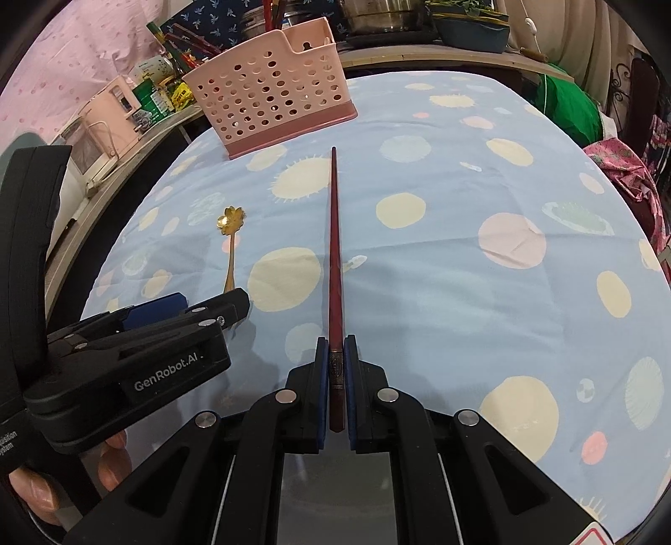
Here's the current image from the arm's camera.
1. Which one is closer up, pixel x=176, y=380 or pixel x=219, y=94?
pixel x=176, y=380
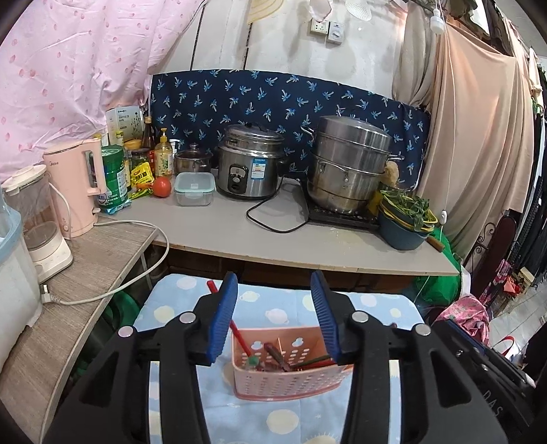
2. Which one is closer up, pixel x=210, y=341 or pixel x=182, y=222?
pixel x=210, y=341
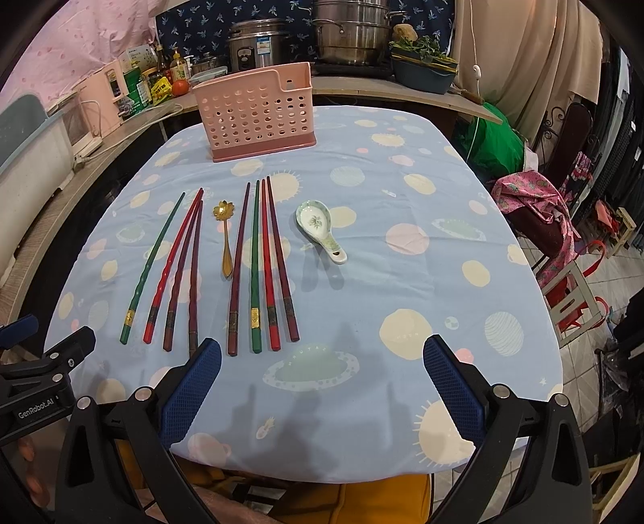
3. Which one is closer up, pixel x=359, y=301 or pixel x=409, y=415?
pixel x=409, y=415
